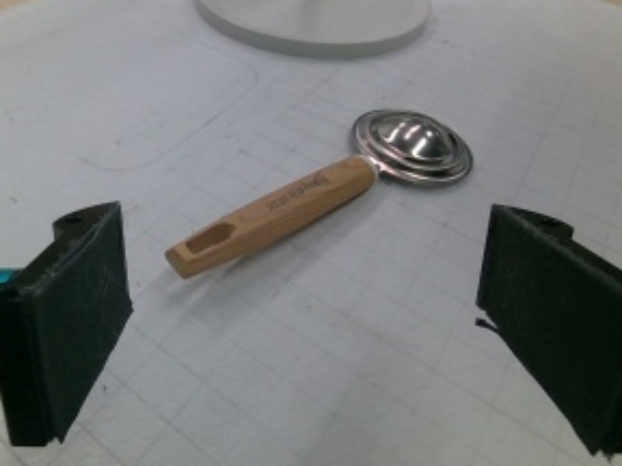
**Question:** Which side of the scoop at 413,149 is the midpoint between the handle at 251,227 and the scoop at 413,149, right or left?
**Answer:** left

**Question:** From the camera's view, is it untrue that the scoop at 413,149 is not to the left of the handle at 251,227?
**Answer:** no

